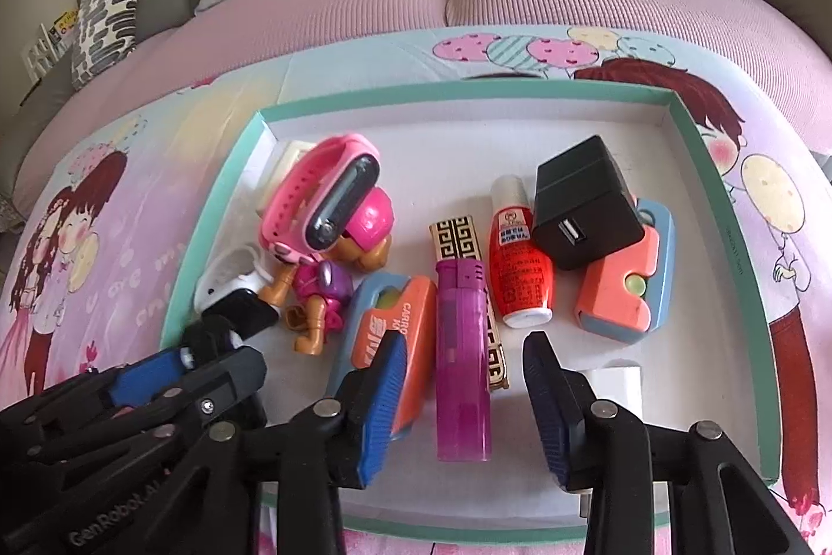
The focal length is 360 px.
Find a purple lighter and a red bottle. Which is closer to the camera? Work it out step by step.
Purple lighter: at (462, 360), depth: about 12.8 cm
Red bottle: at (520, 260), depth: about 15.2 cm
Compare the depths: 12.8 < 15.2
Answer: purple lighter
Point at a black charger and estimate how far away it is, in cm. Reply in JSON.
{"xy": [584, 201], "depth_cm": 13.3}
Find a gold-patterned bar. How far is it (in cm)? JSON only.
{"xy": [455, 237], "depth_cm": 16.6}
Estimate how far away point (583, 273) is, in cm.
16.6
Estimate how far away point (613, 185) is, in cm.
12.9
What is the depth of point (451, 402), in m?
0.122
